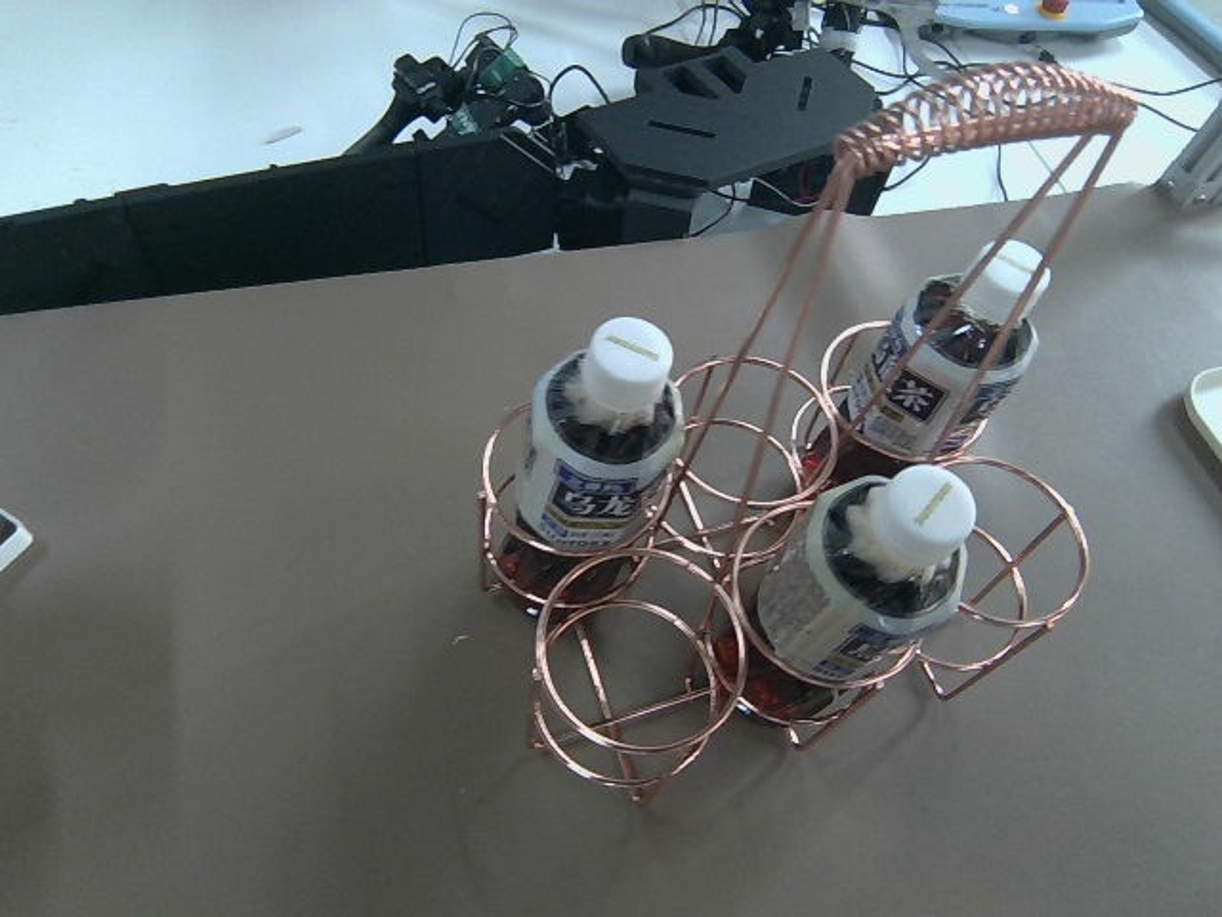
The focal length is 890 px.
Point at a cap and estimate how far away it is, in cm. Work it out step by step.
Position in the image: (625, 371)
Endpoints: (616, 409), (638, 320)
Apparent size = √((638 - 616)² + (409 - 320)²) = 92 px
True size ≈ 3.5 cm
Distance from the camera = focal length · true size / apparent size = 890 · 3.5 / 92 = 33.9 cm
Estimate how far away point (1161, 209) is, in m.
0.726
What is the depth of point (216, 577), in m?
0.484
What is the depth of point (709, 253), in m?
0.650
